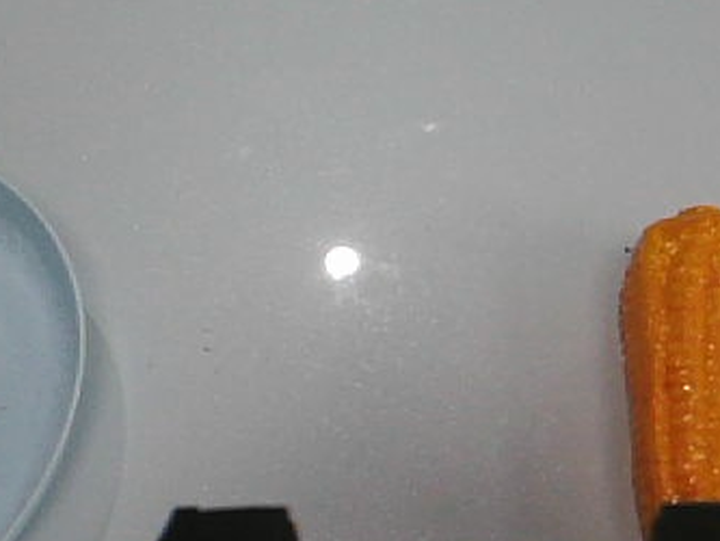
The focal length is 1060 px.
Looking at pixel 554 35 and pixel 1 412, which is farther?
pixel 554 35

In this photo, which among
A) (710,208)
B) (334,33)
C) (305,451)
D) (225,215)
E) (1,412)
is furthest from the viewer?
(334,33)

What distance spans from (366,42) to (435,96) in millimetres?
39

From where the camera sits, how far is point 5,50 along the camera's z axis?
1.429ft

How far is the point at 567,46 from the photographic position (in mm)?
396

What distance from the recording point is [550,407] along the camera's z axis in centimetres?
32.5

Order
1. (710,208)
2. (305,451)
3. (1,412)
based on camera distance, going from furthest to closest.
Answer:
1. (1,412)
2. (305,451)
3. (710,208)

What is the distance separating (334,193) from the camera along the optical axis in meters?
0.377

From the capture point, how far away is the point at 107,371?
1.165ft

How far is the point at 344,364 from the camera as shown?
1.125 feet

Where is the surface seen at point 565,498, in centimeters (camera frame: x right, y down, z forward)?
(6.1, 6.8, 31.0)

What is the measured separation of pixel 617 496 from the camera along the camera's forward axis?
308 millimetres

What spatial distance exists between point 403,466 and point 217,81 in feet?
0.565

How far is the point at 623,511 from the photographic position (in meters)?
0.305

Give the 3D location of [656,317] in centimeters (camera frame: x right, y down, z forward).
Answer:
(8.3, 1.3, 29.2)

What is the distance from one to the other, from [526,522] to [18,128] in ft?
0.790

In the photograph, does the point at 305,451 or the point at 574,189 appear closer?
the point at 305,451

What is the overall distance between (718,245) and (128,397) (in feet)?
0.622

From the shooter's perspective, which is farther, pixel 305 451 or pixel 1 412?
pixel 1 412

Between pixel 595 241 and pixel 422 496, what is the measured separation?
104 mm

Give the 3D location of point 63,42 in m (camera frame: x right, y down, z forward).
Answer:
(-0.115, -0.089, 0.434)

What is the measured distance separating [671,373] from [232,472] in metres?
0.137

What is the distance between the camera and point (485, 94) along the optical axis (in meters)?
0.390
